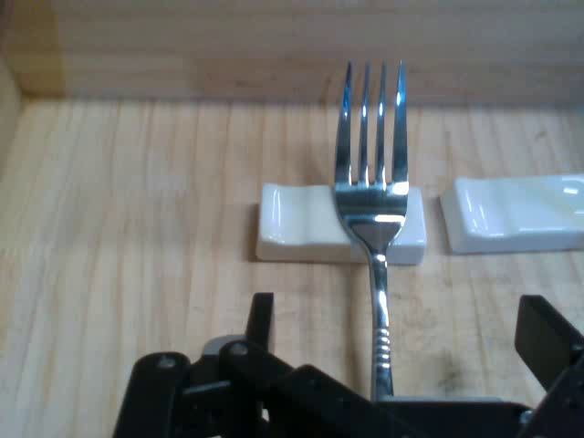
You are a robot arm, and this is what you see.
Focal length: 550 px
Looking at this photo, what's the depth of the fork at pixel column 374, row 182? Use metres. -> 0.243
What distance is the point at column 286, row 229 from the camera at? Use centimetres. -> 23.6
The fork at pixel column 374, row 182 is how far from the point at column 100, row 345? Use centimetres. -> 13.3
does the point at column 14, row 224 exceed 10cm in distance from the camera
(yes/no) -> Yes.
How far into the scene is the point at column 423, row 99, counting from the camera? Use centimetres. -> 29.2
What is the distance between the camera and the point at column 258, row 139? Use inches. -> 11.1
